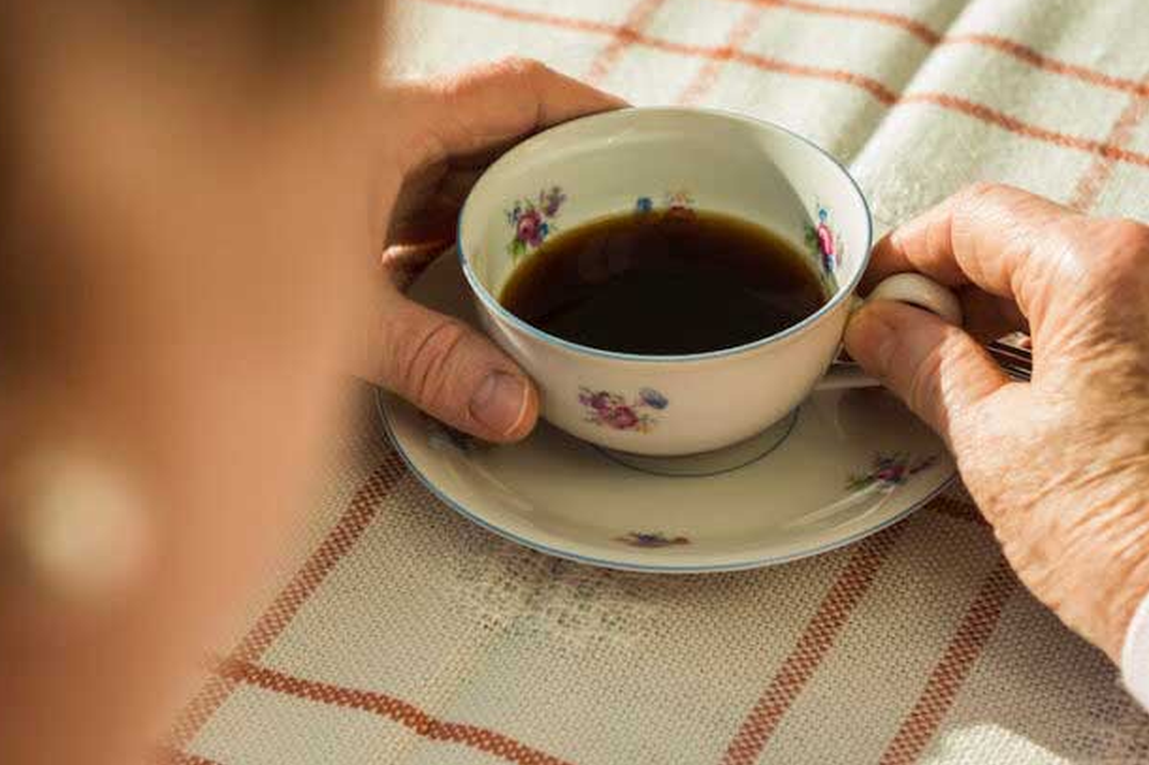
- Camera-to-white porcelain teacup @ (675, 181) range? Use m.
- Looks like 0.700 metres.
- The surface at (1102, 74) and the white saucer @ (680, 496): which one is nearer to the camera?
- The white saucer @ (680, 496) is nearer.
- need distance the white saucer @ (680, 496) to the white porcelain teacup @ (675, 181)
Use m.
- About 0.090 metres.
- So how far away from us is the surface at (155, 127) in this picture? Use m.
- It's 0.353 metres away.
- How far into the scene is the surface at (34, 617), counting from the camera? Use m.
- It's roughly 0.365 metres from the lens.
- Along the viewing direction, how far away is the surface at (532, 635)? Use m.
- Maybe 0.629 metres.
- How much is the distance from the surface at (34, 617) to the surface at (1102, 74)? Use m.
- Looks like 0.489 metres.
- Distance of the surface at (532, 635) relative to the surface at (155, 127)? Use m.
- Around 0.289 metres, point to point.
